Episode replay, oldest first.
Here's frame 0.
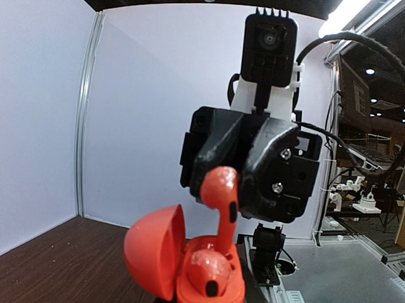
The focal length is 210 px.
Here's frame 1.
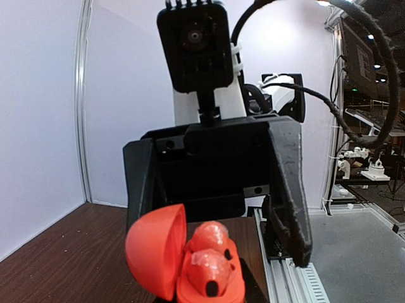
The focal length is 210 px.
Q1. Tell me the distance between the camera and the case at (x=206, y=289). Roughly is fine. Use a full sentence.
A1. Along the camera's viewing axis, the case at (x=206, y=289) is 5 cm out.

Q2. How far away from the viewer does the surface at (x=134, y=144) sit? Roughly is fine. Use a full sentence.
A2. The surface at (x=134, y=144) has a depth from the camera of 12 cm.

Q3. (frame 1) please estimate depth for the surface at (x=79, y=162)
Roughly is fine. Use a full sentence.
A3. In camera coordinates, the surface at (x=79, y=162) has a depth of 81 cm.

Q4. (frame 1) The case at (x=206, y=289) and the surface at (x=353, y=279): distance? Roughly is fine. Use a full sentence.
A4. distance from the case at (x=206, y=289) to the surface at (x=353, y=279) is roughly 53 cm

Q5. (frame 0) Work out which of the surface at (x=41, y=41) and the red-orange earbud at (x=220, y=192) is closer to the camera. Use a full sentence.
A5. Of the red-orange earbud at (x=220, y=192) and the surface at (x=41, y=41), the one nearer the lens is the red-orange earbud at (x=220, y=192).

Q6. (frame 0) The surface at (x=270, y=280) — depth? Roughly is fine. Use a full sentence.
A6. From where the picture was taken, the surface at (x=270, y=280) is about 49 cm away.

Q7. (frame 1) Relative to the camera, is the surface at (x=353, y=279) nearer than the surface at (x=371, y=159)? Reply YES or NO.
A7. YES

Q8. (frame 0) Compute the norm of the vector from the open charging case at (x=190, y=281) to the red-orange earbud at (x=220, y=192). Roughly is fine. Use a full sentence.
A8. The estimated distance from the red-orange earbud at (x=220, y=192) to the open charging case at (x=190, y=281) is 3 cm.

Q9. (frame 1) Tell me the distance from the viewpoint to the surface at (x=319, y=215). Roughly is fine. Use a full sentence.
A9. The distance from the camera to the surface at (x=319, y=215) comes out to 70 cm.

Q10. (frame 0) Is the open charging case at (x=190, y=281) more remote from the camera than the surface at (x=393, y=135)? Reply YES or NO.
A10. NO

